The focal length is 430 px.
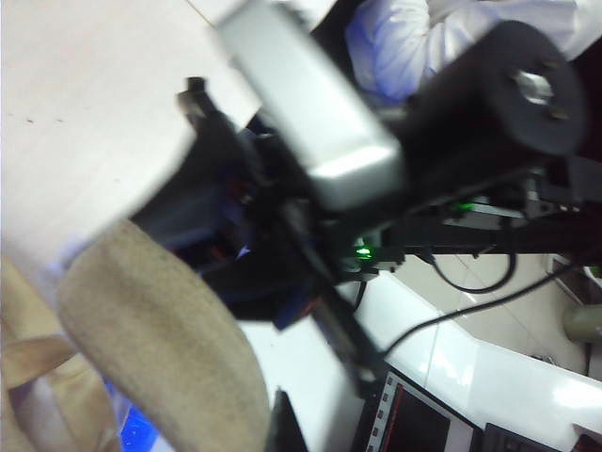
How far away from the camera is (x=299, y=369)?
51.3 cm

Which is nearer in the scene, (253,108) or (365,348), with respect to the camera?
(365,348)

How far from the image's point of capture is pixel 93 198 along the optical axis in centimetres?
40.1

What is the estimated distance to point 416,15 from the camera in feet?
2.15

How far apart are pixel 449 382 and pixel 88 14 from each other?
2.252ft

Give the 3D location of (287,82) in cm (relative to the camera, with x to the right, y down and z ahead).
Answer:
(-0.6, -4.1, 12.1)

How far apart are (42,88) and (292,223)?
1.087 ft

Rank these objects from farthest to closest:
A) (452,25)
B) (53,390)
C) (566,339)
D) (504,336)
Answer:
(566,339) → (504,336) → (452,25) → (53,390)

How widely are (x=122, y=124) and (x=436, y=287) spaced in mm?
1907

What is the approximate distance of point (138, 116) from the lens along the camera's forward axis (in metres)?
0.44

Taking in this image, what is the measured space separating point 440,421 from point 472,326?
73.60 inches

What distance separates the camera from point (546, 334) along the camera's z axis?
2770mm

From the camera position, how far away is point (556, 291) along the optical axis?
296.0 centimetres

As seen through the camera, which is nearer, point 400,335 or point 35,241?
point 35,241

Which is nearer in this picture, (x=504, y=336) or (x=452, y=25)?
(x=452, y=25)

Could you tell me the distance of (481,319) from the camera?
2352 mm

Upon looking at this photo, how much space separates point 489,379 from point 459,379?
0.187ft

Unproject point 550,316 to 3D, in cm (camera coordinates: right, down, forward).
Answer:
(160.1, 59.4, 284.5)

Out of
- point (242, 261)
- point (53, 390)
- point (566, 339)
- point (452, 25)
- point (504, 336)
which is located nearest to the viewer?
point (242, 261)

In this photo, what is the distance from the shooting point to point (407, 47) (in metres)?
0.69

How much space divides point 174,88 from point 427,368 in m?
0.53

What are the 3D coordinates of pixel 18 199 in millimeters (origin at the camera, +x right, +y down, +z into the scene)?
(-246, -24, 363)

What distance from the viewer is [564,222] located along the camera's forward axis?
0.28 meters
